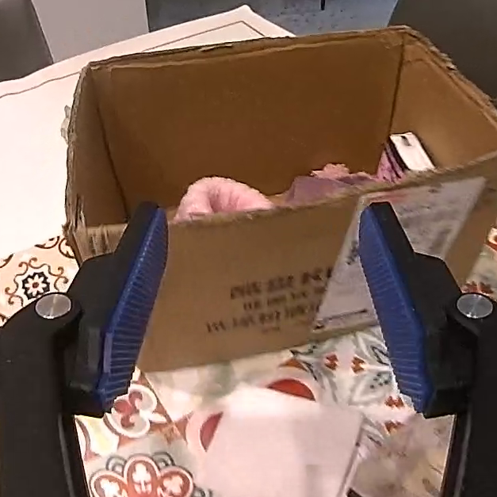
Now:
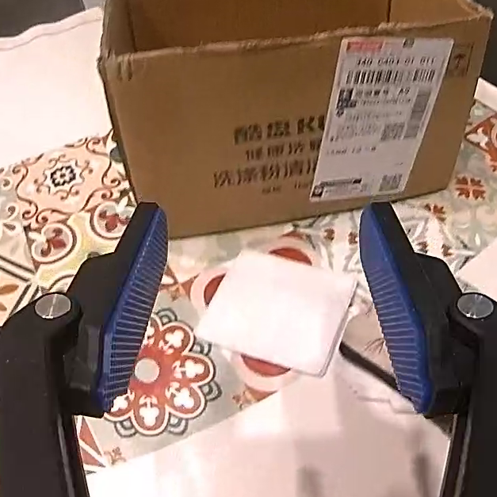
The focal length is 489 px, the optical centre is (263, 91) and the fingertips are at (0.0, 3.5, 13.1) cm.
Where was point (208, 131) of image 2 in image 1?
[199, 293]
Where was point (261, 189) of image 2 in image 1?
[259, 330]
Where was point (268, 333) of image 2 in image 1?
[271, 474]
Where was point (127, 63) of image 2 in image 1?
[100, 237]
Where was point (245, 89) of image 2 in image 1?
[242, 254]
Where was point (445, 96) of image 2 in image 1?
[468, 227]
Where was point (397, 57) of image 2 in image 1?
[420, 204]
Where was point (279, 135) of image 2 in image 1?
[280, 288]
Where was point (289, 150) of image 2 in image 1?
[291, 298]
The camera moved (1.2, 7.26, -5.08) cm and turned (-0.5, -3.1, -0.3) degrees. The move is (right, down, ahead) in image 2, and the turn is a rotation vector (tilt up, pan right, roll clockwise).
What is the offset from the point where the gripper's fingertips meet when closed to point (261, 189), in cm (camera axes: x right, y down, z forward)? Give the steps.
Same point in image 1: (259, 330)
Lens distortion: too large to triangulate
Depth by eye ≈ 31.0 cm
Right of the camera = (x - centre x) * depth / focal length = (261 - 263) * 31.0 / 489 = -0.1 cm
Down from the camera = (y - centre y) * depth / focal length = (189 - 91) * 31.0 / 489 = 6.2 cm
Offset = (right, down, depth) - fingertips = (-0.1, 6.2, 31.0) - (0.0, 3.5, 13.1) = (-0.1, 2.7, 17.9) cm
Between the fingers? no
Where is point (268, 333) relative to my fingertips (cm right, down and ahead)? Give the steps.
Same point in image 1: (271, 474)
Lens distortion: too large to triangulate
Depth by eye ≈ 26.1 cm
Right of the camera ≈ 0.3 cm
Down from the camera ≈ 14.1 cm
Offset = (right, down, depth) - fingertips = (0.3, 14.1, 26.1) - (0.0, 3.5, 13.1) = (0.3, 10.6, 13.0) cm
Between the fingers? no
